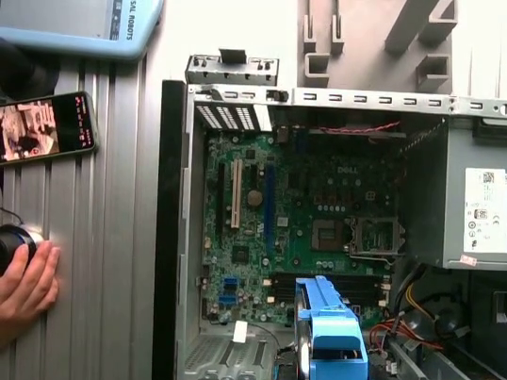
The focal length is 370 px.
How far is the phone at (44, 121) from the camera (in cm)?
47.7
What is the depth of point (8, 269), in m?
0.437
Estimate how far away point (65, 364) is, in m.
0.490
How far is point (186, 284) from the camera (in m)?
0.326
